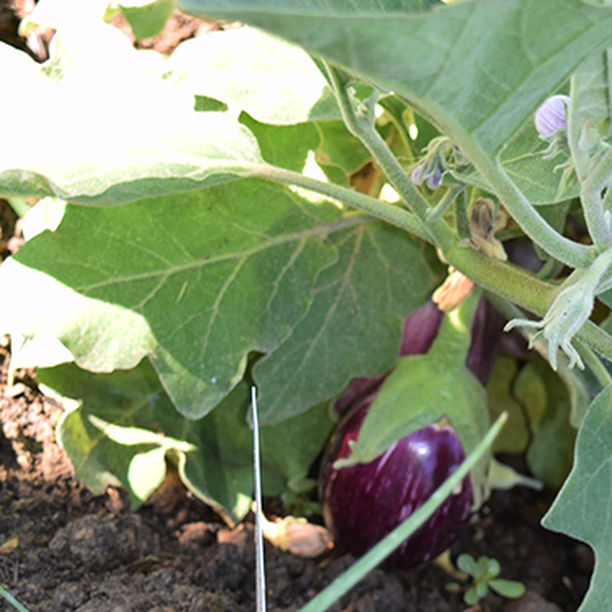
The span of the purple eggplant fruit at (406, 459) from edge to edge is 6.5cm.
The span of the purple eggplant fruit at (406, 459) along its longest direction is 13.1cm.
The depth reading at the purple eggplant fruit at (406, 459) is 94.2cm.
